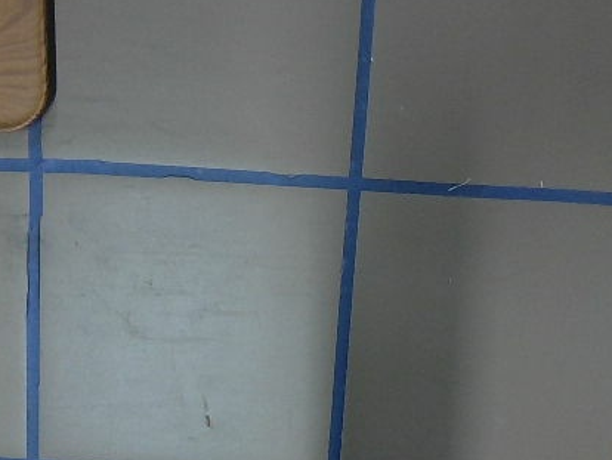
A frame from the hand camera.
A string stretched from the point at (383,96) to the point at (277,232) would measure 0.130 metres.
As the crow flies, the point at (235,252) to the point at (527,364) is 0.248 metres.
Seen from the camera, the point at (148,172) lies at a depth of 0.521 metres.
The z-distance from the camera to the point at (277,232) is 0.527 metres.
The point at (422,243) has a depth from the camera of 0.531 metres.
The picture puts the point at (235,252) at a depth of 0.528 metres.
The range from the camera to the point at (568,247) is 0.534 metres.
